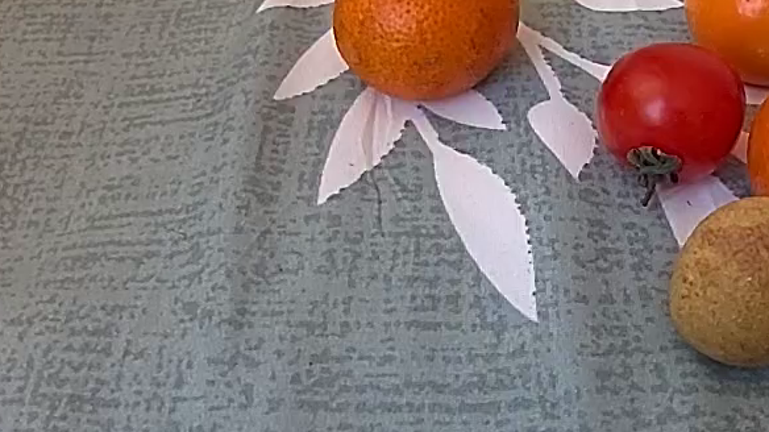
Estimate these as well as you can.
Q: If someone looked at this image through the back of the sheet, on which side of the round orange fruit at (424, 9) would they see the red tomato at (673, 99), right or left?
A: left
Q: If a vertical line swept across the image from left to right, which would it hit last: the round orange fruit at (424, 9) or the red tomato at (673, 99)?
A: the red tomato
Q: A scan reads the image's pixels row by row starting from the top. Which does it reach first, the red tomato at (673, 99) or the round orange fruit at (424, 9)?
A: the round orange fruit
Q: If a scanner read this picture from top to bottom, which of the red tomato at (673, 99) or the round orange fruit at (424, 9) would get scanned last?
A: the red tomato
